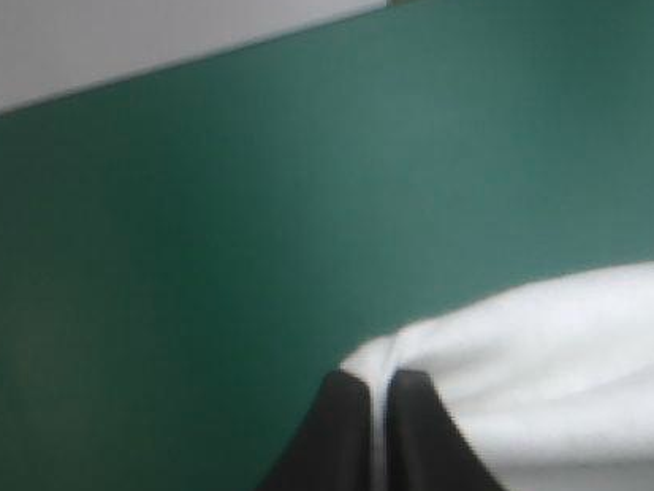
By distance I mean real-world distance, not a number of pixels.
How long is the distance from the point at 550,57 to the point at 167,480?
36.9 cm

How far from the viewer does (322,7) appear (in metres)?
1.513

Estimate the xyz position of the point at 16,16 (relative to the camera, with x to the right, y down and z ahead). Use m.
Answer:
(-0.623, -0.463, 1.621)

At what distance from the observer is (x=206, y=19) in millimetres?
1543

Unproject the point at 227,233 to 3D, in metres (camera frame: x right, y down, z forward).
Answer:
(-0.065, -0.008, 0.515)

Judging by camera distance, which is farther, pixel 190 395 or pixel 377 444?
pixel 190 395

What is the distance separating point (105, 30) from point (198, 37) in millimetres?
193

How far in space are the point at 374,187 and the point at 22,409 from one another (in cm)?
25.2

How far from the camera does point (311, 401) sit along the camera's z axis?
459 millimetres

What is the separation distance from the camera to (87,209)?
538 millimetres

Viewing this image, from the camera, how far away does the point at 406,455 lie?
9.1 cm

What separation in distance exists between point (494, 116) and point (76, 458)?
336mm

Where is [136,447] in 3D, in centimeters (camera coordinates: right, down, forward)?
(-10.8, 11.6, 46.4)

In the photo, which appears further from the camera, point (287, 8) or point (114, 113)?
point (287, 8)

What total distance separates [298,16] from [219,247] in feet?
3.587

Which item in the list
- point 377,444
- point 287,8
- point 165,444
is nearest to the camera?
point 377,444

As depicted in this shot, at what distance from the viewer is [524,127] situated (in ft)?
1.691

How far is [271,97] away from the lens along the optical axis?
55.7 cm

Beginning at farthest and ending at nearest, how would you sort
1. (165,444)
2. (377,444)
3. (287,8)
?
(287,8) > (165,444) > (377,444)

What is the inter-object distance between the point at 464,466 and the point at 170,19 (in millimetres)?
1574

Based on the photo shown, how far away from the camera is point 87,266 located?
0.520 metres

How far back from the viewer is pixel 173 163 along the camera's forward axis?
1.787ft

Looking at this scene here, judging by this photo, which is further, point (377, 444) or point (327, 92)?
point (327, 92)
